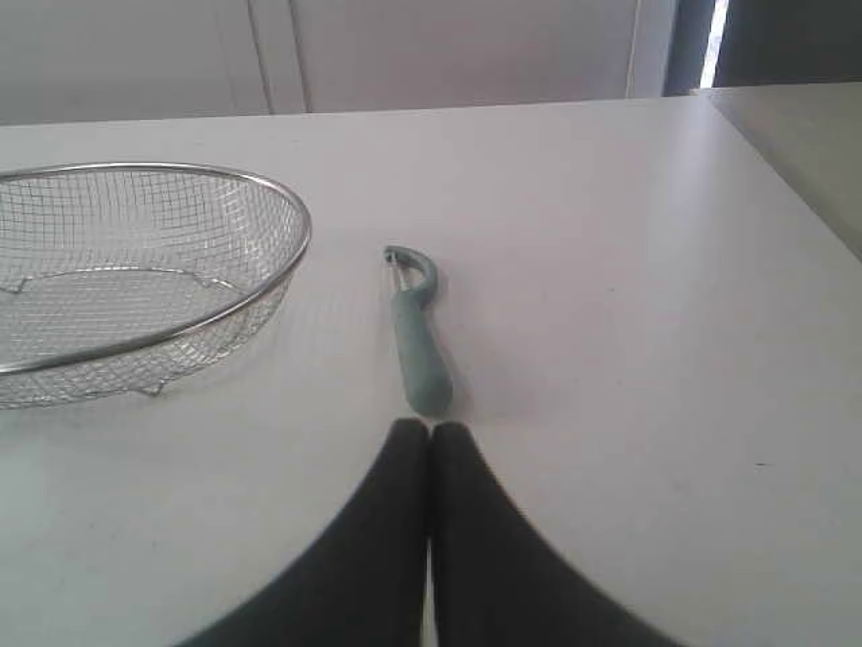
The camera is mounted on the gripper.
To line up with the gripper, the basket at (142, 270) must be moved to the right in this image.
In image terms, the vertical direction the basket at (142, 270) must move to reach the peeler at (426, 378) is down.
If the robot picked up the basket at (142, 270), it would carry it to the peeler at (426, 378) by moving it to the right in the frame.
